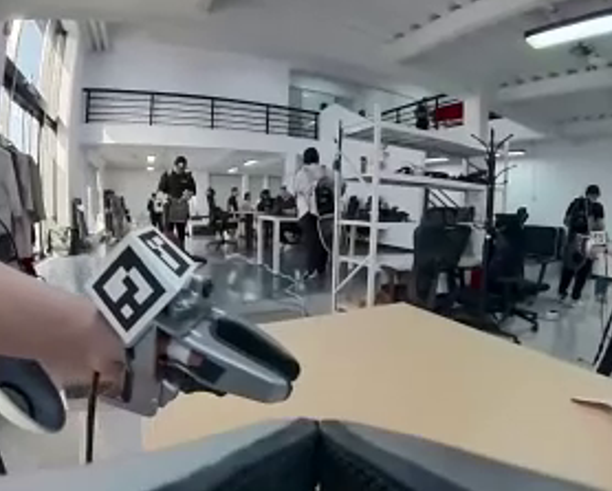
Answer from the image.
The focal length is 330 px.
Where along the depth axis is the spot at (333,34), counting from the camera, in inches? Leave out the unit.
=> 108.9
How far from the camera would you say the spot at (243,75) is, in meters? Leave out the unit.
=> 6.273
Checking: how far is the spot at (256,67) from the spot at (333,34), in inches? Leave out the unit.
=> 161.3
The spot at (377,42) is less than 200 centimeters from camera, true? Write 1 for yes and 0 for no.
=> 0
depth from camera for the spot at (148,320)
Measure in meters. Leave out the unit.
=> 0.255
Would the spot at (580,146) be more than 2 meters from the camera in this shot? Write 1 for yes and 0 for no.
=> 1
